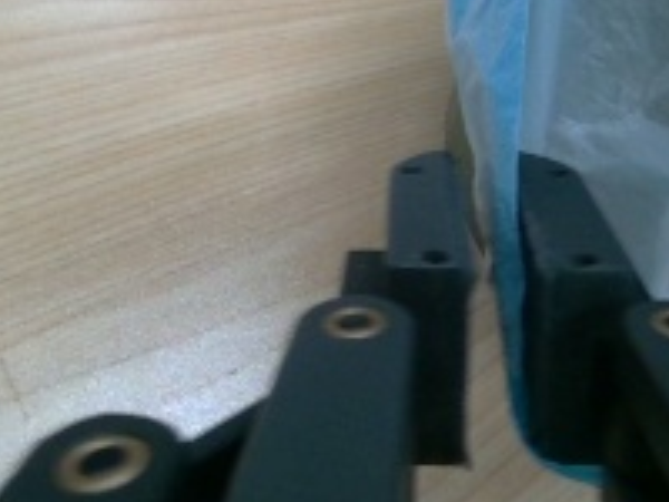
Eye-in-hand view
Operator: At what distance from the camera does the spot at pixel <95, 71> appear in mm?
Robot: 206
Operator: Straight-line distance, the spot at pixel <142, 302> to the spot at pixel <239, 132> in mm?
Robot: 56
Operator: I need to know if the spot at pixel <302, 269> is closer than 100 mm to the camera. Write 1 for yes and 0 for no.
Robot: 0
Operator: The spot at pixel <239, 132>: how much farther than the spot at pixel <212, 316> in mm?
Robot: 29
Operator: I need to know: is the spot at pixel <71, 373> over 96 mm from the camera? Write 1 for yes and 0 for no.
Robot: 1
